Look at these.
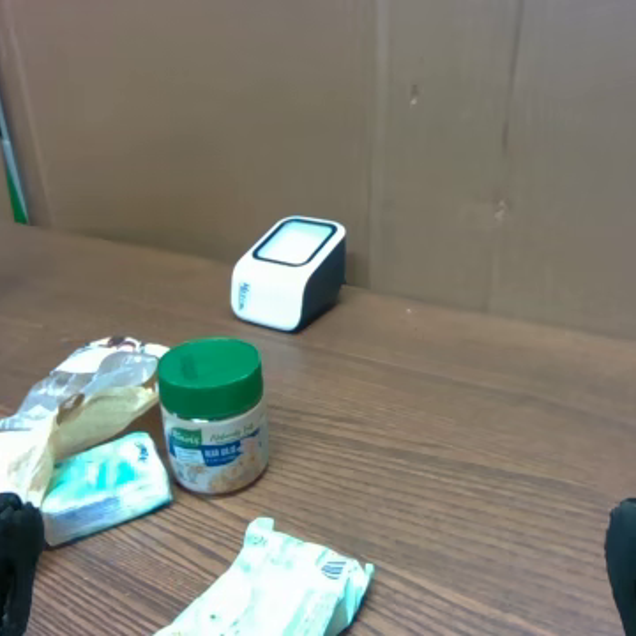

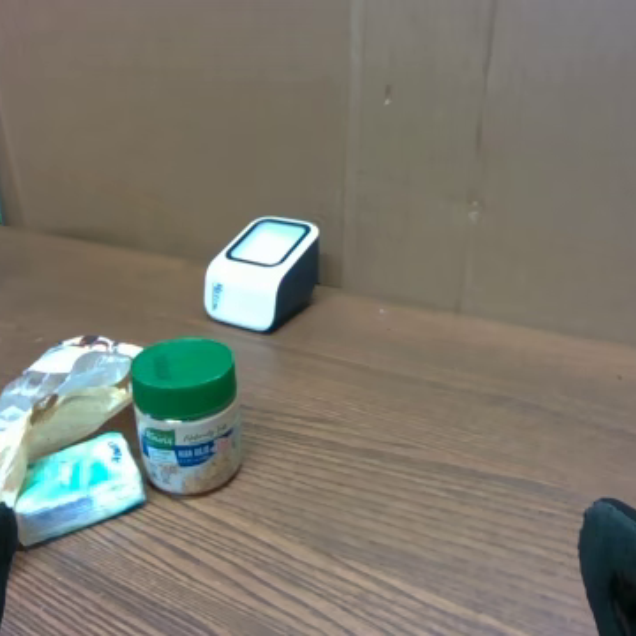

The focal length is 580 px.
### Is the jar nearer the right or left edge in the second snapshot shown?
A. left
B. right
A

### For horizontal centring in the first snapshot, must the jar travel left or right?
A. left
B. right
B

